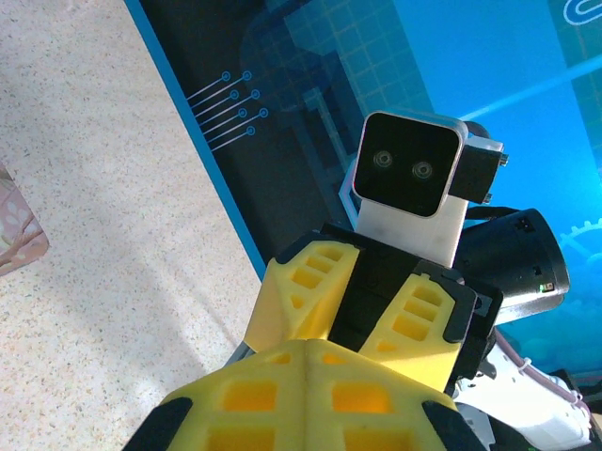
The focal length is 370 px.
**Question:** How far apart, point to point, are the surface at column 322, row 334 and the surface at column 99, row 163? [inches] Digits only.
**Answer:** 17.2

**Question:** Find the distance between the surface at column 133, row 388 and the tin seen at column 14, row 235. [inches] Digits only.
**Answer:** 8.7

**Question:** If you stretched a string from the surface at column 187, row 291 straight to the surface at column 57, row 201, how long would it be? [inches] Digits only.
**Answer:** 8.2

**Question:** How far off is the tin seen at column 14, row 235 from whoever took this picture? [inches] Digits only.
**Answer:** 10.6

**Question:** Give me the depth of the surface at column 187, row 291. [inches] Digits only.
**Answer:** 21.0

**Question:** What's the distance from my viewpoint to the surface at column 133, row 388? [inches] Digits only.
**Answer:** 15.9

